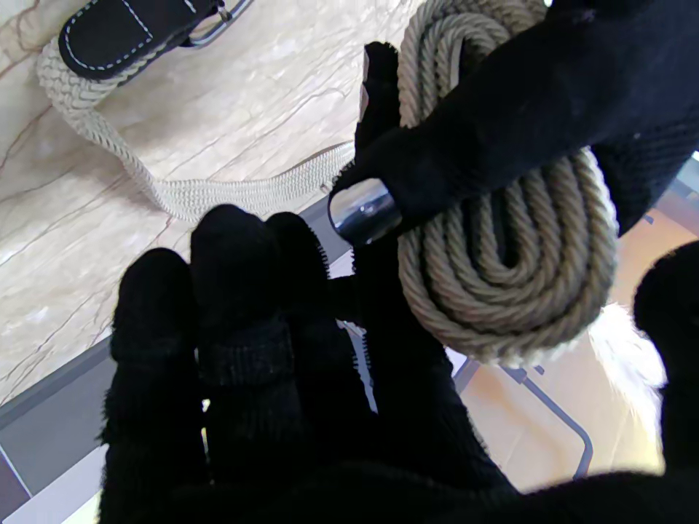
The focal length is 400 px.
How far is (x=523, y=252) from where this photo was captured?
0.09m

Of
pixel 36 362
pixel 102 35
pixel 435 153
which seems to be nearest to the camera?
pixel 435 153

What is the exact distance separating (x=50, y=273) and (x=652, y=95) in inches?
12.32

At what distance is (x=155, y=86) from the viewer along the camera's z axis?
0.20 meters

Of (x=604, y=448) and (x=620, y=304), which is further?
(x=620, y=304)

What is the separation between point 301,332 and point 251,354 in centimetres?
2.0

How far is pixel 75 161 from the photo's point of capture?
0.661 feet

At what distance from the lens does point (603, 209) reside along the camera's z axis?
88mm

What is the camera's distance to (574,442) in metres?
0.45

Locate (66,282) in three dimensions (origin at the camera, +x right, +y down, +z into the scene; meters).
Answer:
(-0.201, 0.015, 0.275)

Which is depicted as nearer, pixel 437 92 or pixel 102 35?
pixel 437 92

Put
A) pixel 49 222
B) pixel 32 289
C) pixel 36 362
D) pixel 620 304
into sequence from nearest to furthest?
1. pixel 49 222
2. pixel 32 289
3. pixel 36 362
4. pixel 620 304

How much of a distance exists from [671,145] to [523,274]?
49mm

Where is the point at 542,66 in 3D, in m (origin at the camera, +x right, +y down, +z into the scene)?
(0.038, -0.038, 0.079)

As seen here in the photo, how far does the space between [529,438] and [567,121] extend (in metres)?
0.45

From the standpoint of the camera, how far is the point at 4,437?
0.33m

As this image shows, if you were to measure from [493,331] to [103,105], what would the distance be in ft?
0.67

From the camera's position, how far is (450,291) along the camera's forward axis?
0.312ft

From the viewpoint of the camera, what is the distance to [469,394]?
0.45 meters

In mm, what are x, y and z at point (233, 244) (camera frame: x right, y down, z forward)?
(-25, -4, 85)

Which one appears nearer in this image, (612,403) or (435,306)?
(435,306)

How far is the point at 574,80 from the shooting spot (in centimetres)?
7.8

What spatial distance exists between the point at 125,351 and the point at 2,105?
13.9 centimetres
